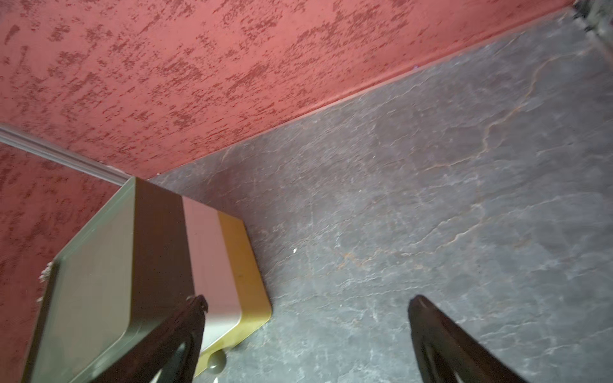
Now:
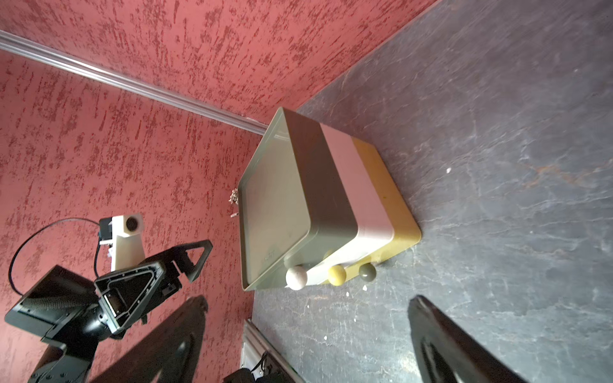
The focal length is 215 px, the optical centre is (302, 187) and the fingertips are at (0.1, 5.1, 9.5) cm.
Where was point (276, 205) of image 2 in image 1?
[98, 293]
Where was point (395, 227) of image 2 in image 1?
[243, 308]
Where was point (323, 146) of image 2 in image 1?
[179, 222]
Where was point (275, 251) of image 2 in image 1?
[80, 362]
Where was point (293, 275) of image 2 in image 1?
out of view
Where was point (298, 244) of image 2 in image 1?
[112, 347]
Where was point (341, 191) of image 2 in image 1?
[187, 274]
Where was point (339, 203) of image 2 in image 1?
[179, 291]
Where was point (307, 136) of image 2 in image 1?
[159, 213]
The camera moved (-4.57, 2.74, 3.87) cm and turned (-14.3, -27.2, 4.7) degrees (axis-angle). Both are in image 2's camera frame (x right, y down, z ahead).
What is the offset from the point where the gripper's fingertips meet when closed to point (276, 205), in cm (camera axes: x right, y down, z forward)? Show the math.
Same point in image 1: (98, 293)
Lens distortion: small
With the camera's turn undone = (98, 293) rotated by (14.3, 27.2, -4.7) degrees = (251, 224)
Parallax in x = 251 - 276 = -25 px
Pixels from centre = 251 - 302 = -51 px
Depth = (focal length * move right - pixels from centre * move ahead) / parallax = (215 * (-4.57) - (-51) * 3.87) / (-25) = (-982.55 - (-197.37)) / (-25) = -785.18 / (-25) = 31.4 cm
Right of the camera ≈ -3.9 cm
Down from the camera ≈ 2.5 cm
From the fingertips = (right, down, depth) - fingertips = (-3.9, 2.5, 31.4) - (0.1, 5.1, 9.5) = (-4.0, -2.6, 21.9) cm
Between the fingers? no
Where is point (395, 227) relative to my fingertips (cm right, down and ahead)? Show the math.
Same point in image 1: (243, 308)
Lens distortion: small
With the camera's turn undone = (243, 308) rotated by (14.3, 27.2, -4.7) degrees = (355, 244)
Parallax in x = 355 - 395 = -40 px
Pixels from centre = 355 - 302 = 53 px
Depth = (focal length * move right - pixels from centre * move ahead) / parallax = (215 * (-4.57) - 53 * 3.87) / (-40) = (-982.55 - 205.11) / (-40) = -1187.66 / (-40) = 29.7 cm
Right of the camera ≈ 12.9 cm
Down from the camera ≈ 5.2 cm
From the fingertips = (right, down, depth) - fingertips = (12.9, 5.2, 29.7) - (0.1, 5.1, 9.5) = (12.8, 0.1, 20.2) cm
Between the fingers? no
